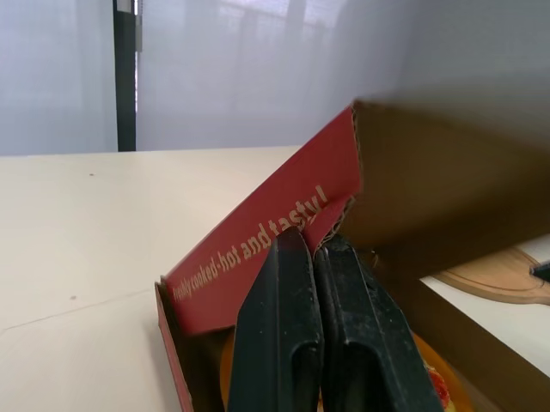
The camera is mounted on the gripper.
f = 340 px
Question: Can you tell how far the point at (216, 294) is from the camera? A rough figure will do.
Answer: 6 inches or so.

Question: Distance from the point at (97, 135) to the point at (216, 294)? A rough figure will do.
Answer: Estimated: 26 inches.

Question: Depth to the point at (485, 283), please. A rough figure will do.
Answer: It's 15 inches away.

